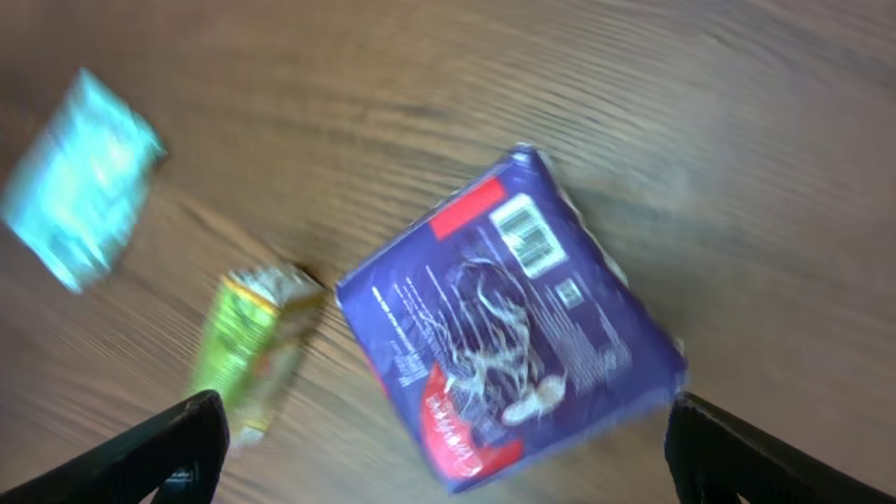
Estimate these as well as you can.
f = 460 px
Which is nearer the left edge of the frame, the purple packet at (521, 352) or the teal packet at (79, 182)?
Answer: the teal packet
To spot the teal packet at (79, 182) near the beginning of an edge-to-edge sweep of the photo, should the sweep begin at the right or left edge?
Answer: left
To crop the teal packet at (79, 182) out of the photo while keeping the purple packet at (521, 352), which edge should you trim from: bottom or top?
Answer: top
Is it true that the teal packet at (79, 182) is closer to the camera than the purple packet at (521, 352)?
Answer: no
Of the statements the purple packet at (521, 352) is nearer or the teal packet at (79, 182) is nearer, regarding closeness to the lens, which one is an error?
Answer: the teal packet is nearer
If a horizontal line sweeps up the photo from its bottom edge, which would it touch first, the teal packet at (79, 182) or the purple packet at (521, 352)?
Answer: the purple packet
